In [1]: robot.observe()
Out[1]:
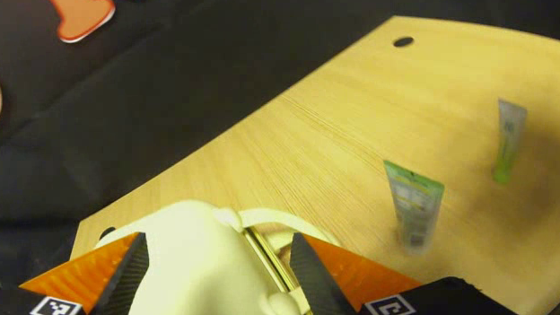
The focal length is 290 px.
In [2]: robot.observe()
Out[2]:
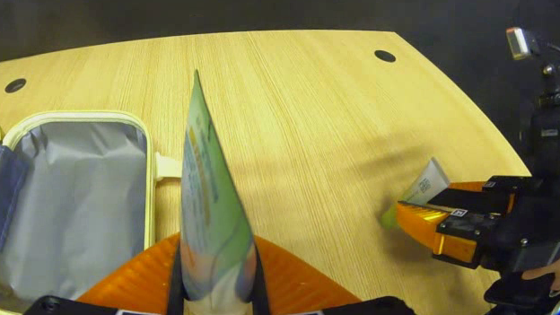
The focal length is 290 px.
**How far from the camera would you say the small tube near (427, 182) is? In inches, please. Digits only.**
11.0

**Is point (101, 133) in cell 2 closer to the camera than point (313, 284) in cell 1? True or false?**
False

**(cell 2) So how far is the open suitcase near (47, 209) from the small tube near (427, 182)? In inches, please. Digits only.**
17.9

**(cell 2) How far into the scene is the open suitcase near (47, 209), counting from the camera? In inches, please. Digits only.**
11.1

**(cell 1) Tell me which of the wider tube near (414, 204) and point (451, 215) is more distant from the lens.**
point (451, 215)

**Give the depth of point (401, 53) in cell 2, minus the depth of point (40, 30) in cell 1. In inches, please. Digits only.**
13.8

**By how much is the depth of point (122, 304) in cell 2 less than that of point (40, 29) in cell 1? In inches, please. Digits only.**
10.4

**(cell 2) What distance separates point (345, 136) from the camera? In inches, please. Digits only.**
18.0

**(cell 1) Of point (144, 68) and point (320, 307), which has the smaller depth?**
point (320, 307)

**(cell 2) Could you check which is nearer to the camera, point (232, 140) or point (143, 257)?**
point (143, 257)

